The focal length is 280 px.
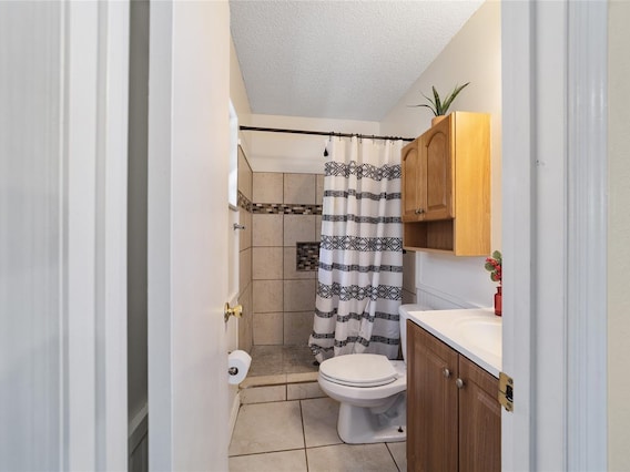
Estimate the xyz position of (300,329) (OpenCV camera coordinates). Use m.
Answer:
(-0.15, 0.94, 2.84)

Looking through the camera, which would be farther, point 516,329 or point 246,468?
point 246,468

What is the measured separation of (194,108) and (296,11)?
1296 millimetres

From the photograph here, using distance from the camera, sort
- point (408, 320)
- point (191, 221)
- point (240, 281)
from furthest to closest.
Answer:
point (240, 281), point (408, 320), point (191, 221)

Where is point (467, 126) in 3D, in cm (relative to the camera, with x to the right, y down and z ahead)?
(78, -56, 139)

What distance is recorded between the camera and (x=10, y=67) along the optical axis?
13.5 inches

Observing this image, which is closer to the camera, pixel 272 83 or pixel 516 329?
pixel 516 329

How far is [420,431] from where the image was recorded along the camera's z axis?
1.19 metres

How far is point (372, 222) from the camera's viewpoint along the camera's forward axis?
2229mm

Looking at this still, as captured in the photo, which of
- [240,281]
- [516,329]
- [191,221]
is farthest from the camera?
[240,281]

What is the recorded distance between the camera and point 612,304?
387 mm

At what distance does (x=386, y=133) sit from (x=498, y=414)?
247 centimetres

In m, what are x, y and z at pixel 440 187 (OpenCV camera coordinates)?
(0.70, -0.27, 1.53)

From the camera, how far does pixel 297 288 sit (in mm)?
2874

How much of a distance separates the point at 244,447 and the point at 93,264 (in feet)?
5.58

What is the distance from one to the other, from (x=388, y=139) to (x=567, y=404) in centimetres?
205

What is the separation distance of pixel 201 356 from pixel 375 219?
1.78 metres

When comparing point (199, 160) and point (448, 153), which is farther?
point (448, 153)

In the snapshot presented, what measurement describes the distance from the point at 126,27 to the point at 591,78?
692 mm

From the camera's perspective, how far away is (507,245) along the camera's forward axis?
1.64 feet

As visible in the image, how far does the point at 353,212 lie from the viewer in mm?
2182

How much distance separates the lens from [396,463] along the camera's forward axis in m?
1.50

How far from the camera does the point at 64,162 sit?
0.39 m
